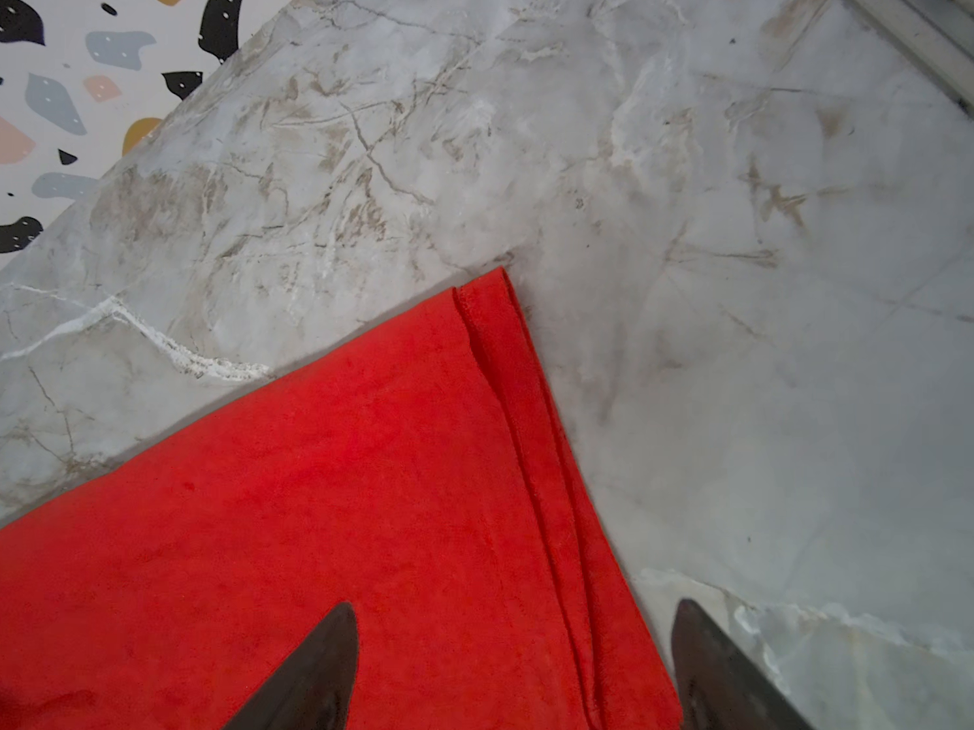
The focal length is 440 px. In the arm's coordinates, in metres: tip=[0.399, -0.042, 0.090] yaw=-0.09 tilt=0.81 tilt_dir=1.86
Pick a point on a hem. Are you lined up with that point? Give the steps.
Hem: pixel (554, 489)
Spot straight below the gripper: (581, 575)
Error right in the picture: about -0.010 m
Error up in the picture: about 0.028 m
Picture right, in the arm's axes = (cos(yaw), sin(yaw)) = (cos(-0.09), sin(-0.09)) = (0.996, -0.090)
Picture up, in the arm's axes = (-sin(yaw), cos(yaw)) = (0.090, 0.996)
Move = error right * picture right + error up * picture up = -0.010 * (0.996, -0.090) + 0.028 * (0.090, 0.996) = (-0.007, 0.029) m
Target = tip + move = (0.399, -0.042) + (-0.007, 0.029) = (0.392, -0.013) m
Distance to move = sqrt((-0.007)^2 + 0.029^2) = 0.030 m
Lined up (within 0.02 m)? 0.030 >= 0.02, so no
